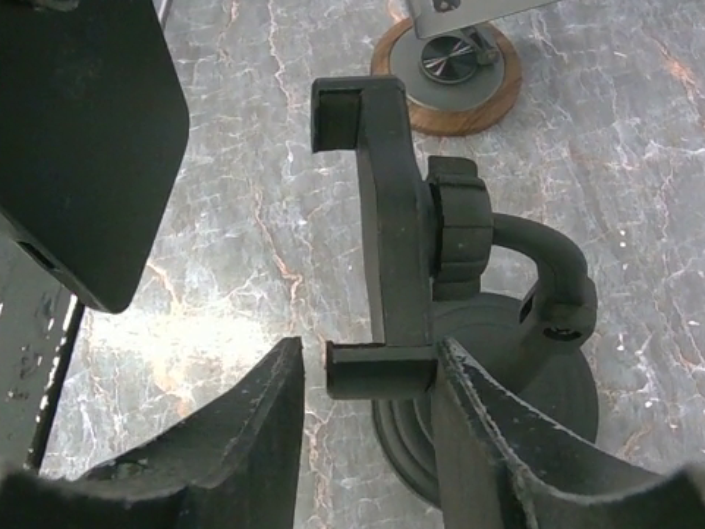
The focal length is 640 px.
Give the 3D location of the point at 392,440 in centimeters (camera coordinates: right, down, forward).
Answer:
(1.9, 8.4, 30.1)

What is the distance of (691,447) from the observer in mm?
307

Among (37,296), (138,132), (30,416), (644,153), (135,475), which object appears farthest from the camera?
(644,153)

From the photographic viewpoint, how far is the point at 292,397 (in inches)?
4.52

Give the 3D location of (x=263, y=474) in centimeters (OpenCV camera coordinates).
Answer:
(-1.2, 2.9, 8.6)

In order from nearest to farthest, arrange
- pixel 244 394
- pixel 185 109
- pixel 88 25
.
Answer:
pixel 244 394, pixel 88 25, pixel 185 109

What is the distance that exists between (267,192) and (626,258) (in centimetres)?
20.6

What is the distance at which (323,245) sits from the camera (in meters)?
0.355

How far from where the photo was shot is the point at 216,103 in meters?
0.394

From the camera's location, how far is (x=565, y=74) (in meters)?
0.399

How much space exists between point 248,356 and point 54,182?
209 millimetres

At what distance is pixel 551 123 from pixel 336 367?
0.992 feet

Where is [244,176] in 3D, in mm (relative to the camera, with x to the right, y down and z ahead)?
(-63, -51, 374)

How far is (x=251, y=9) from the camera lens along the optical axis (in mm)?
423

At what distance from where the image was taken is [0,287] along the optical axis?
1.141ft

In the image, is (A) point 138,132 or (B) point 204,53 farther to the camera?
(B) point 204,53

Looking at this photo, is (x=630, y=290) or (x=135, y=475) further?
(x=630, y=290)

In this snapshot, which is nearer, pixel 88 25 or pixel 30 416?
pixel 88 25

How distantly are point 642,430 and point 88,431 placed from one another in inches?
10.93

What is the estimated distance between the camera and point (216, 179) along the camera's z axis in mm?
373

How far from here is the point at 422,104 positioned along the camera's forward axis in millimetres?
379

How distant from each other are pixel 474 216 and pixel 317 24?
31.7cm

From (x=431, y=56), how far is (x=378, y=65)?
3.3cm
